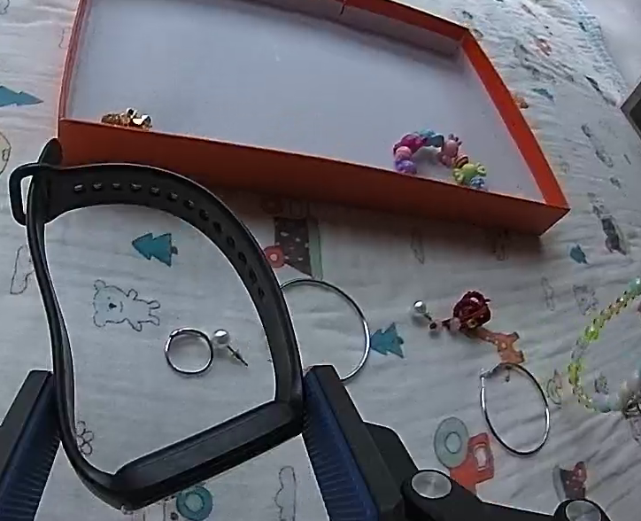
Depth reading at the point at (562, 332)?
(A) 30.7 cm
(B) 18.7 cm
(A) 30.7 cm
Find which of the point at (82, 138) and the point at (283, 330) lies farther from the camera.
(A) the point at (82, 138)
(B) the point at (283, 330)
(A) the point at (82, 138)
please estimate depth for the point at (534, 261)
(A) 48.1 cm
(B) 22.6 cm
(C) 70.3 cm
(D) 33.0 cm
(D) 33.0 cm
